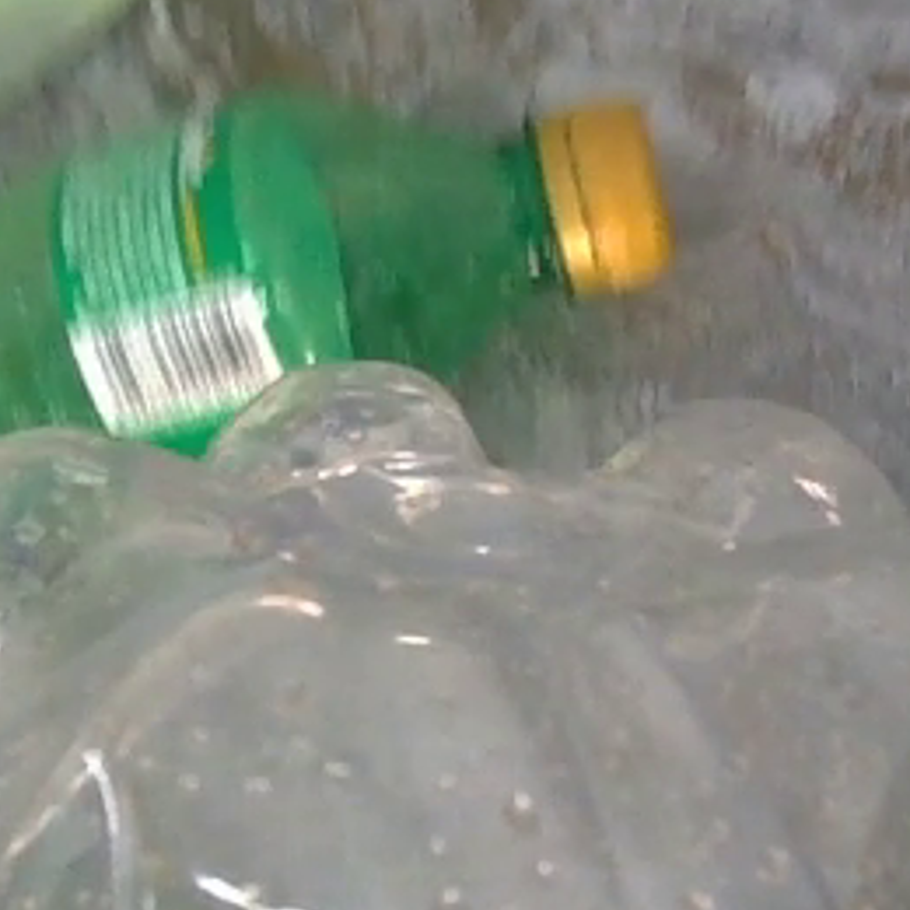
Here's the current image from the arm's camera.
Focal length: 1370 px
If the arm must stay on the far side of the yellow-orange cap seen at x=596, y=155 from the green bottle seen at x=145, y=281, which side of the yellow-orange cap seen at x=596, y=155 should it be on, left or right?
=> right
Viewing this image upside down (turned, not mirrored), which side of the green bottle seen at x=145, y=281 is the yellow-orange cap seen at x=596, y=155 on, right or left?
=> left
